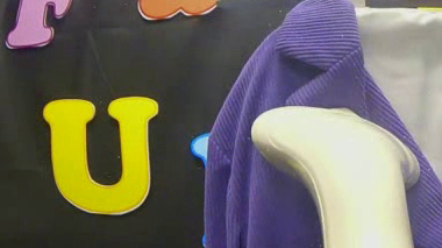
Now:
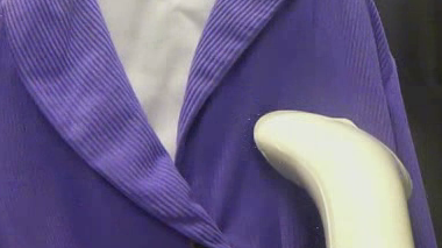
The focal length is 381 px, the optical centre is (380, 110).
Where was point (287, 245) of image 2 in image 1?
out of view
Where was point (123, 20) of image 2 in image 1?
[411, 111]
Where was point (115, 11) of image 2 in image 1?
[401, 102]
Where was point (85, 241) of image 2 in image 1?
out of view
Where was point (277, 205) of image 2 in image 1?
out of view
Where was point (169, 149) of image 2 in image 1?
out of view
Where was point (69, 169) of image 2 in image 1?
hidden
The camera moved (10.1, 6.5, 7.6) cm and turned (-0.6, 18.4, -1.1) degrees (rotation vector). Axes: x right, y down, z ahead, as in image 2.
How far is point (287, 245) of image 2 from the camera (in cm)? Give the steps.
Same point in image 1: out of view, so can't triangulate
Depth ≈ 21.0 cm
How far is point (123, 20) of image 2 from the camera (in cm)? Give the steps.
Same point in image 1: (411, 111)
Lens distortion: too large to triangulate
Depth ≈ 20.6 cm
